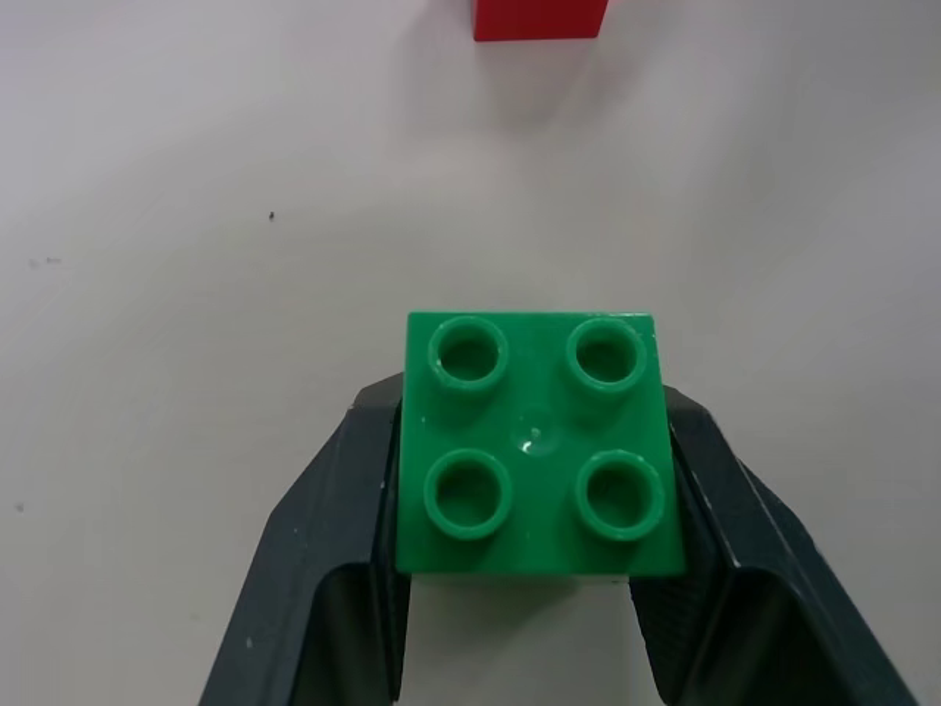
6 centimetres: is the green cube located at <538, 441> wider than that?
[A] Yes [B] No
[B]

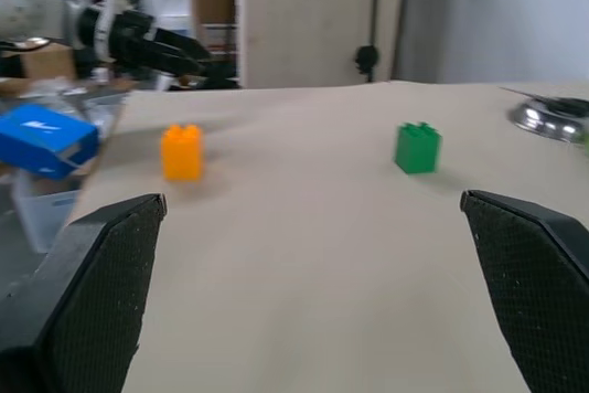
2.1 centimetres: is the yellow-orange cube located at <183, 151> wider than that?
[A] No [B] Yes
[B]

